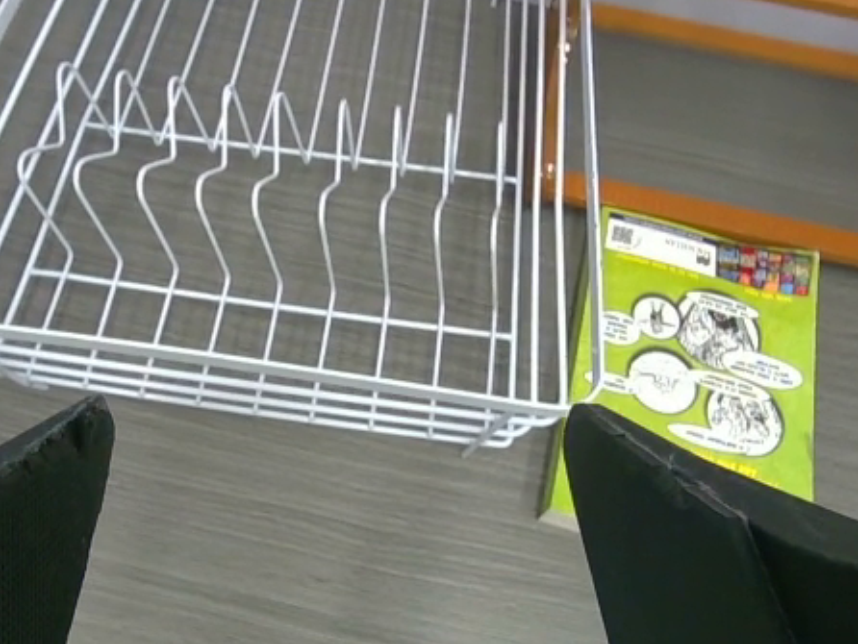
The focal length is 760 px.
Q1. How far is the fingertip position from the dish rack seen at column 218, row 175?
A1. 35.8 cm

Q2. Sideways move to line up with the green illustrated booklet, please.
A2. 20.2 cm right

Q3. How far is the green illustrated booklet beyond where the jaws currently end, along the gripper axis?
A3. 19.5 cm

